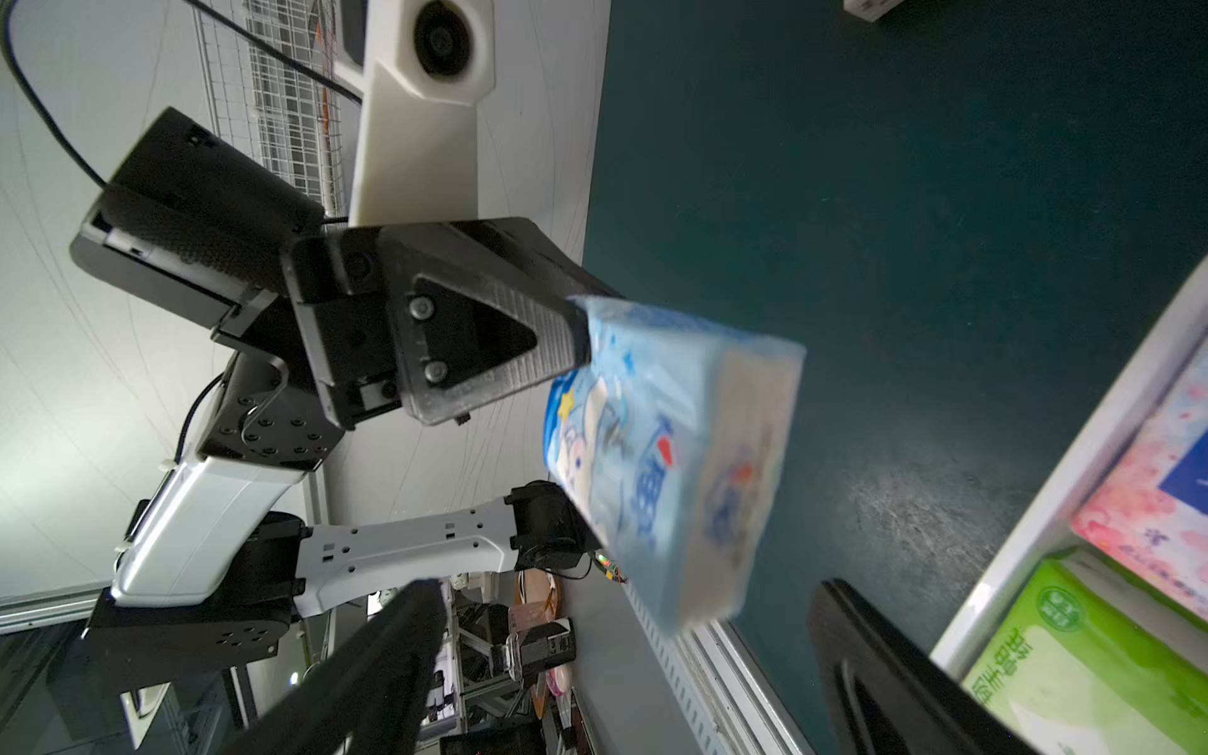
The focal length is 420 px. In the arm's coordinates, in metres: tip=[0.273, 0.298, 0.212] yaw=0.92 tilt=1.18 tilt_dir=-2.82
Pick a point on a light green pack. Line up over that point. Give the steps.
Light green pack: pixel (1084, 672)
Spot straight below the gripper: (1045, 519)
Error right in the picture ≈ 0.027 m
Error up in the picture ≈ -0.032 m
Picture right, in the arm's axes = (cos(yaw), sin(yaw)) = (cos(0.92), sin(0.92)) = (0.606, 0.796)
Picture up, in the arm's axes = (-sin(yaw), cos(yaw)) = (-0.796, 0.606)
Move = error right · picture right + error up · picture up = 0.027 · (0.606, 0.796) + (-0.032) · (-0.796, 0.606) = (0.042, 0.002) m
Target = tip + move = (0.273, 0.298) + (0.042, 0.002) = (0.315, 0.300) m
Distance to move = √(0.042² + 0.002²) = 0.042 m
Lined up before moving (within 0.02 m)? 0.042 ≥ 0.02, so no
